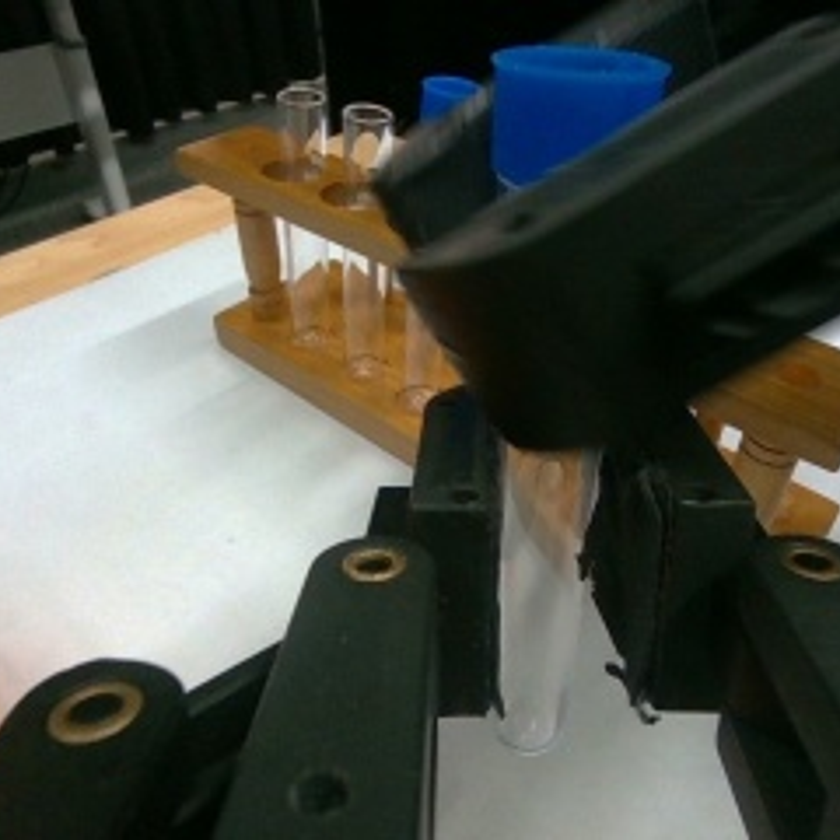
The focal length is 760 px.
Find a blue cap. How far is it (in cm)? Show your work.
Pixel: (575, 89)
Opposite edges: (495, 115), (638, 115)
Apparent size = 638 - 495 = 143 px
True size ≈ 1.2 cm
Depth = focal length · true size / apparent size = 760 · 1.2 / 143 = 6.4 cm
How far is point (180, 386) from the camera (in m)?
0.30
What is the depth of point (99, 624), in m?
0.22
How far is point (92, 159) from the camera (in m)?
1.59
